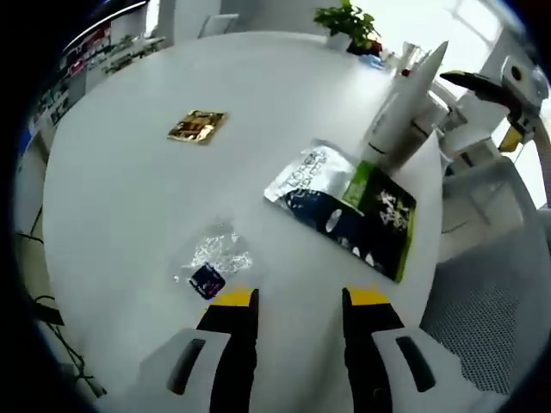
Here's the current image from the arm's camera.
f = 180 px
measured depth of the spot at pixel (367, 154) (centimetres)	19.7
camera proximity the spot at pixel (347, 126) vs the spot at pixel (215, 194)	spot at pixel (215, 194)
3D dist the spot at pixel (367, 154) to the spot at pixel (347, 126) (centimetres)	8.0
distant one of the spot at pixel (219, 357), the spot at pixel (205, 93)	spot at pixel (205, 93)
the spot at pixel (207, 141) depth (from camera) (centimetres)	17.8
